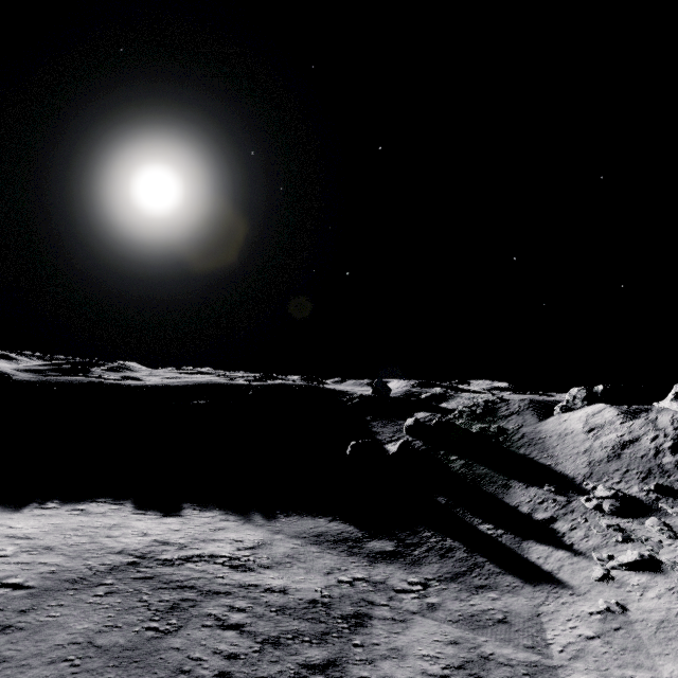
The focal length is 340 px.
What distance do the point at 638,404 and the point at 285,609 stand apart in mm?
38034

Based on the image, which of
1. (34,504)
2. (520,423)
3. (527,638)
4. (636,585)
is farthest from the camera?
(520,423)

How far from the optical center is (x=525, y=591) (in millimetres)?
17844

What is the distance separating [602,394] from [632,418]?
6105 mm

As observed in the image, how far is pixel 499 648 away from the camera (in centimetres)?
1424

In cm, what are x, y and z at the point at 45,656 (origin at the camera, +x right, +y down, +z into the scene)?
(-942, 1017, 1087)

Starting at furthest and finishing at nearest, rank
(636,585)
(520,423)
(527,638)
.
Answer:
(520,423)
(636,585)
(527,638)

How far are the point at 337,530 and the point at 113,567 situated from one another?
42.9 ft

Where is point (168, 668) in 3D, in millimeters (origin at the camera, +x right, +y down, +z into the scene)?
(-5549, 10769, 11062)

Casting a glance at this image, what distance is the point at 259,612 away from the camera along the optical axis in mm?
14320

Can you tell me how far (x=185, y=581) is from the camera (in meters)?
15.7

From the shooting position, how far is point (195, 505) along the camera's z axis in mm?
25078

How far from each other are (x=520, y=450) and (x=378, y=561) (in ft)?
62.4

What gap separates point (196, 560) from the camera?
17531 mm

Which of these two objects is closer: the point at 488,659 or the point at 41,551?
the point at 488,659

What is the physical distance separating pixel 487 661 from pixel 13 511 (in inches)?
1092

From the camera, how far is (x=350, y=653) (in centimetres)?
1292

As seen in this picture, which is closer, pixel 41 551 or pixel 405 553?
pixel 41 551

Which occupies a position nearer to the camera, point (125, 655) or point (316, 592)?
point (125, 655)

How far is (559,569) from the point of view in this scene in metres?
18.9

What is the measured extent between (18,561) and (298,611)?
1325cm

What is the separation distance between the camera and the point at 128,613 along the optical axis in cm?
1317

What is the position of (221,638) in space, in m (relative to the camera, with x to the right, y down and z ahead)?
(-4.37, 11.17, 12.65)
